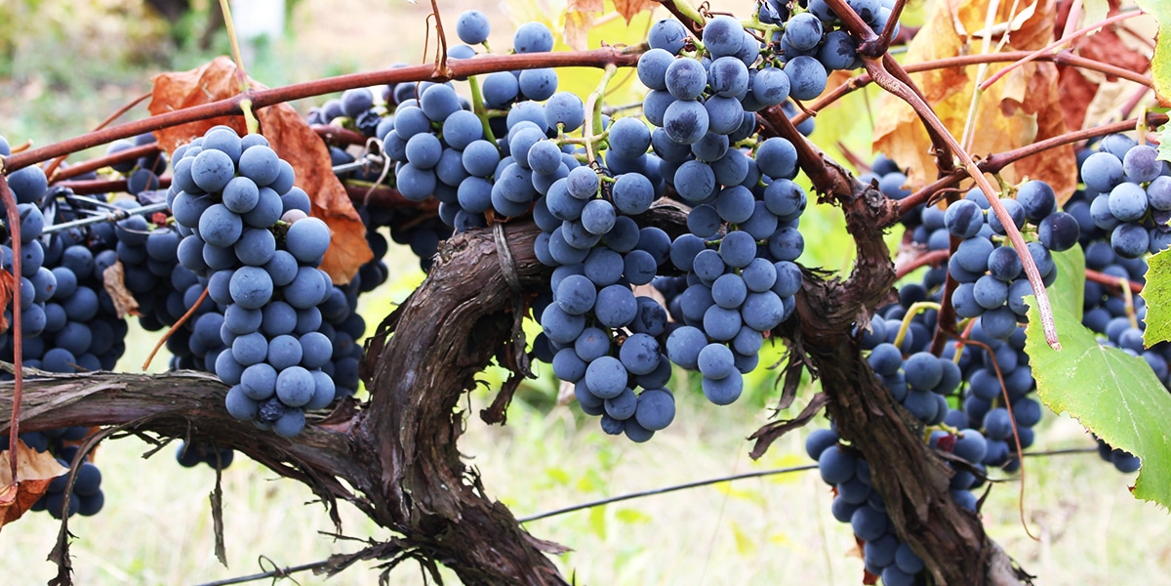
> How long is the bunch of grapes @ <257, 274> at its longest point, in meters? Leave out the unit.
0.15
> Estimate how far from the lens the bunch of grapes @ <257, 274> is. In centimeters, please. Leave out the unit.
63
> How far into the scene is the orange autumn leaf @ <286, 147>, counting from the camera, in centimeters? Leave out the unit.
72
